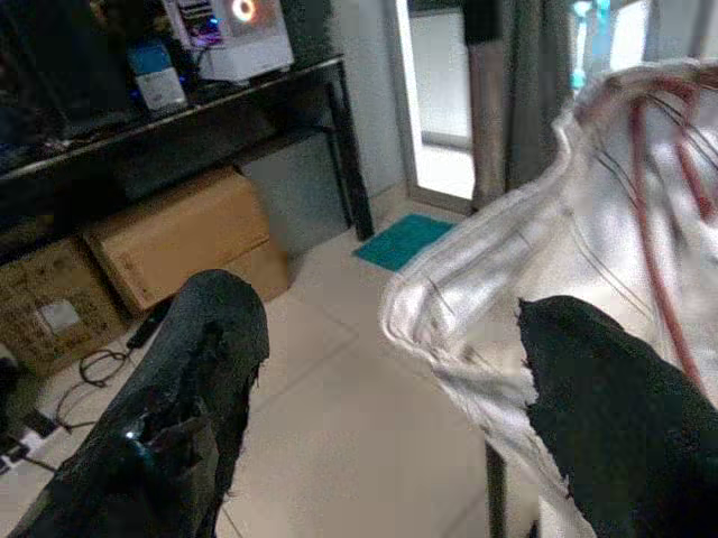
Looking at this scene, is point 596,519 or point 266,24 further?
point 266,24

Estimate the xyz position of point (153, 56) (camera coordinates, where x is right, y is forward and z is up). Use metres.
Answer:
(-0.528, 1.151, 0.532)

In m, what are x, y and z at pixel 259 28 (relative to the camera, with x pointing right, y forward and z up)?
(-0.260, 1.168, 0.612)

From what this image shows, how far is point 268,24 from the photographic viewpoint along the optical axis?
1.175 metres

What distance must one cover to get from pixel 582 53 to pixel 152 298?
4.138 ft

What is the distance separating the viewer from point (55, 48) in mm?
952

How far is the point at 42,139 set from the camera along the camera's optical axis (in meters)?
1.058

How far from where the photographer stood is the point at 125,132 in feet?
3.493

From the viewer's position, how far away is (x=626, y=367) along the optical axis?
2.89 inches

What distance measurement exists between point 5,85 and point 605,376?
51.25 inches

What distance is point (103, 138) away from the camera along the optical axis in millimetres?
1054

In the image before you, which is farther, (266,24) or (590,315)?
(266,24)

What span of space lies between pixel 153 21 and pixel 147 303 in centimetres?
80.6

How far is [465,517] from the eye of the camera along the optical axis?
2.765 ft

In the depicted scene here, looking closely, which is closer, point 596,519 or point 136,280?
point 596,519

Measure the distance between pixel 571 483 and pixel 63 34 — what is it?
1.217 metres

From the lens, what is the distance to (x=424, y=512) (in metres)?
0.857
